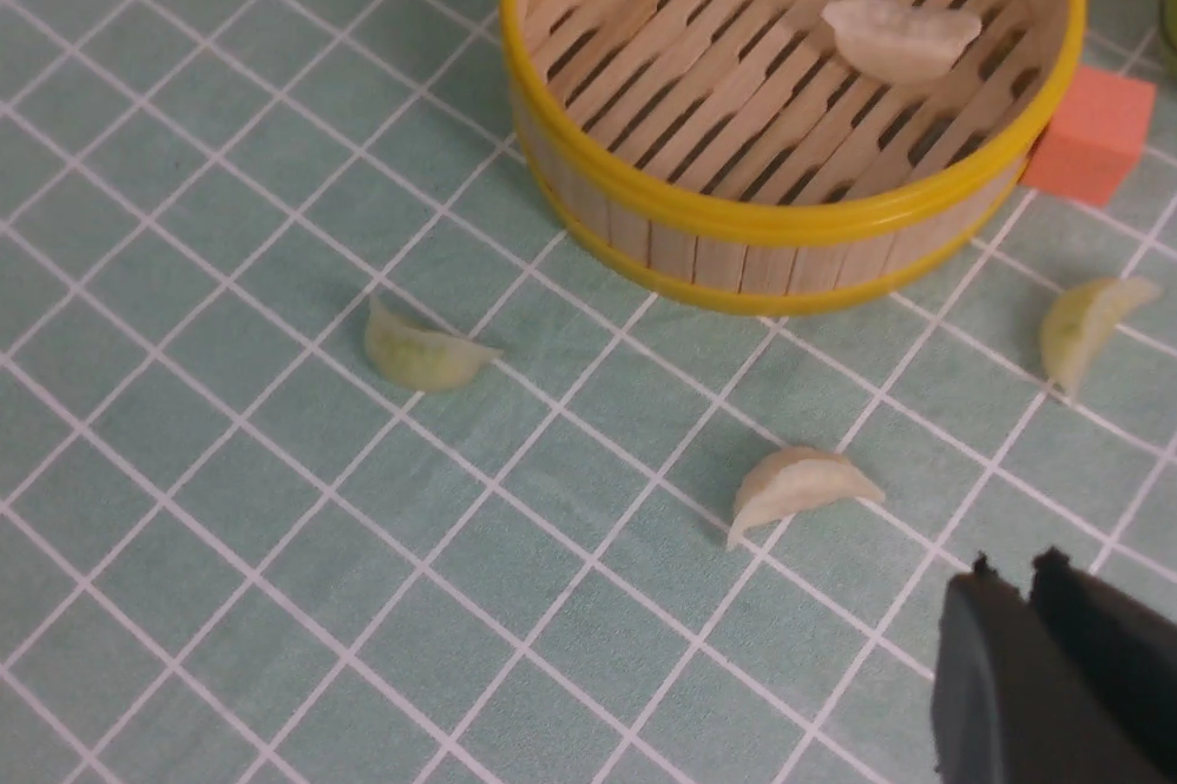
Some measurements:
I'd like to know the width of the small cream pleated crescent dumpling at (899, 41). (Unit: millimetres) About 30 mm
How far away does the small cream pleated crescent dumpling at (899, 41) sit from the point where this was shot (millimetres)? About 424 mm
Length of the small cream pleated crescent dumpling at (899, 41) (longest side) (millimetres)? About 50 mm
